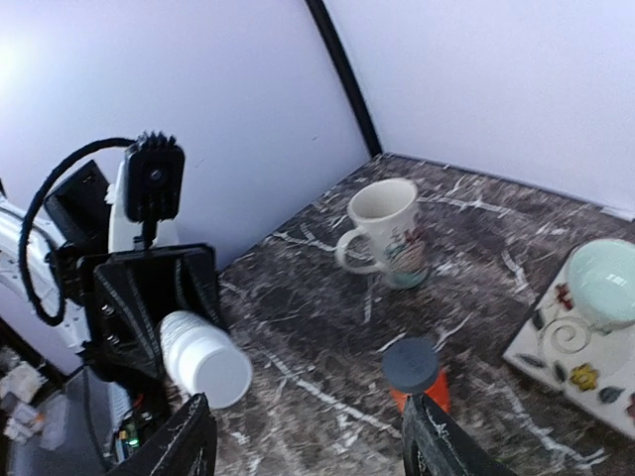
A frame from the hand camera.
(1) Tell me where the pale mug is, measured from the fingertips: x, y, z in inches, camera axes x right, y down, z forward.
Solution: (3.8, -2.3, 12.6)
